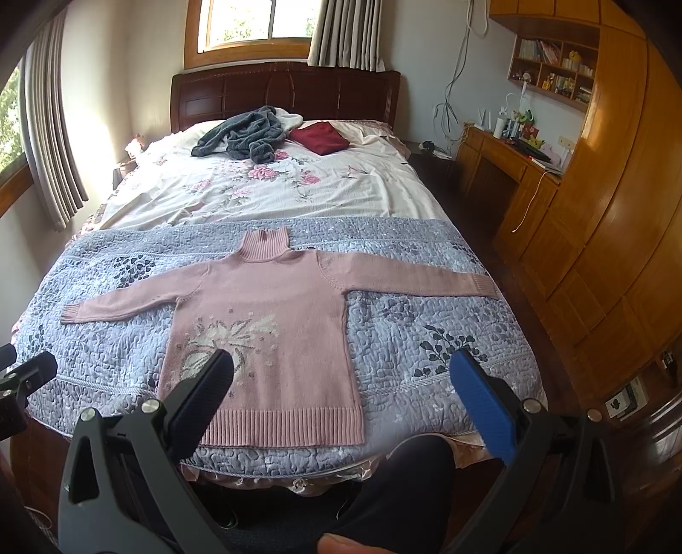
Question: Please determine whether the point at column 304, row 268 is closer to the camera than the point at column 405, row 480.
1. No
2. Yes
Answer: 1

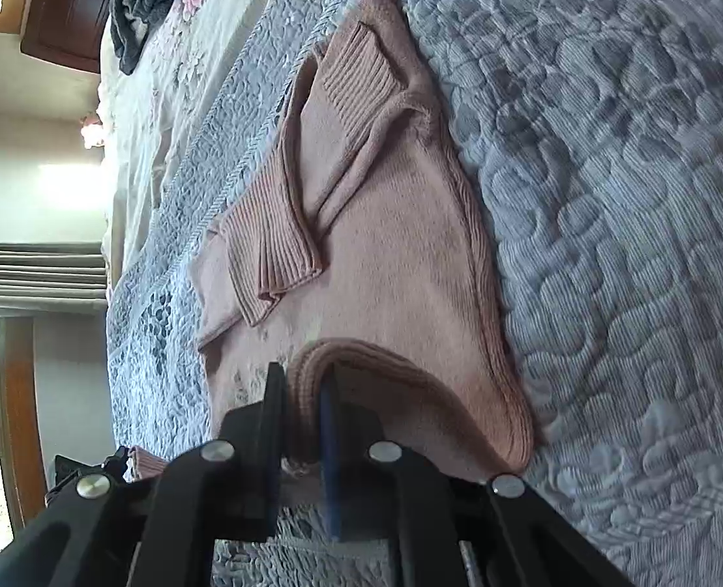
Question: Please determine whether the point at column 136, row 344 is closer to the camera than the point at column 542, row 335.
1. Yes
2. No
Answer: 2

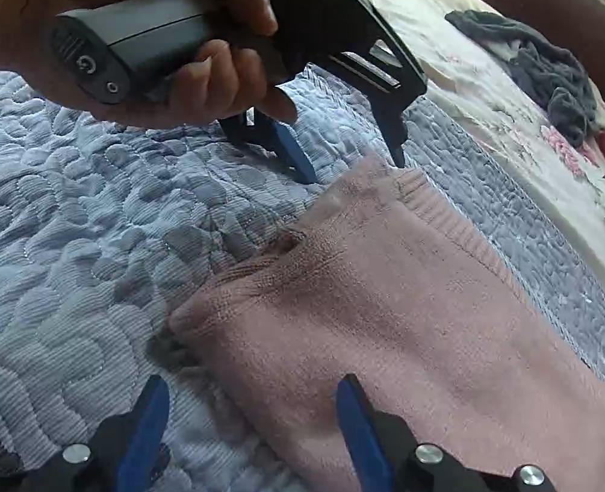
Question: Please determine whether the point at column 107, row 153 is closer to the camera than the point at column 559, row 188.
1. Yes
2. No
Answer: 1

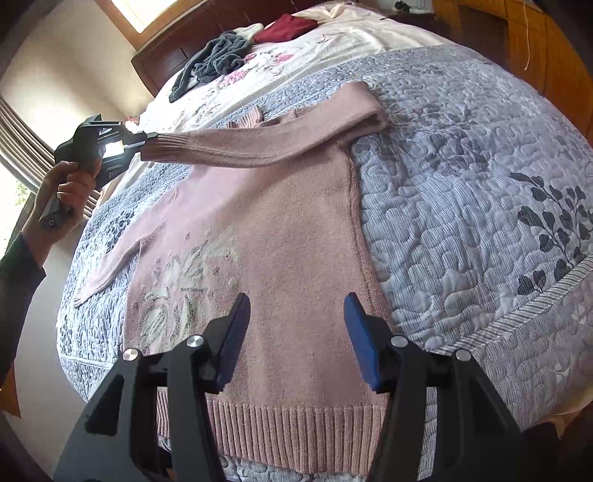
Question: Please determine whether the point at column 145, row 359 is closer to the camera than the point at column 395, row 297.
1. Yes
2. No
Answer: 1

